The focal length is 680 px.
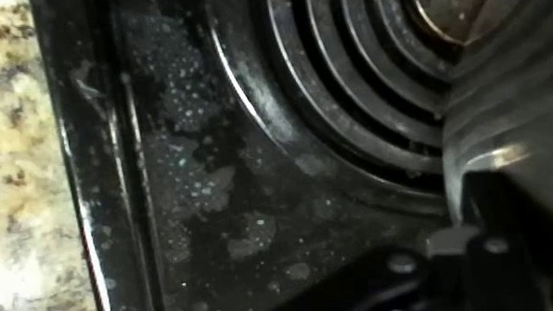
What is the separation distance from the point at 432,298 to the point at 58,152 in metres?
0.210

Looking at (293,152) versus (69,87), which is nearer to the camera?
(69,87)

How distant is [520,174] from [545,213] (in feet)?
0.051

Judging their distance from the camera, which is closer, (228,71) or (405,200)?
(228,71)

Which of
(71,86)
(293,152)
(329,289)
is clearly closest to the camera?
(329,289)

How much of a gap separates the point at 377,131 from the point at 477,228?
0.113 m

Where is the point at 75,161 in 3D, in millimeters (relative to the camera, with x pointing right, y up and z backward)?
(-63, -2, -231)

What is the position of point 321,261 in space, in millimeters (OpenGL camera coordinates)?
(18, -41, -263)

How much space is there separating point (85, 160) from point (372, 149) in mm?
96

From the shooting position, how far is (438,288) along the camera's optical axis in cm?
11.9

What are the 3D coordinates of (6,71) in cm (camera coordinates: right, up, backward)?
(-10.1, 3.2, -28.0)

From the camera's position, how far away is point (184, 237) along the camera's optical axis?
0.825ft

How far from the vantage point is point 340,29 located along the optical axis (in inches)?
9.05

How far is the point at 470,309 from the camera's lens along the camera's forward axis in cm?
9.9

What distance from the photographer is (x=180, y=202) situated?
24.7cm

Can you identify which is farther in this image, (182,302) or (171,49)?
(182,302)

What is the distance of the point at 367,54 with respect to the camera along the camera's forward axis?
23.3 cm

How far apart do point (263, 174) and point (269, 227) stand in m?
0.021

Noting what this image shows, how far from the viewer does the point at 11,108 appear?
284 mm

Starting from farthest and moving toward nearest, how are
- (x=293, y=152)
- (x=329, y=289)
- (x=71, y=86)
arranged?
(x=293, y=152), (x=71, y=86), (x=329, y=289)

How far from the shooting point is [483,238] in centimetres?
12.7

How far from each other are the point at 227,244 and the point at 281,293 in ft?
0.098

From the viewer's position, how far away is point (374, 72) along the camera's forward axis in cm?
23.7
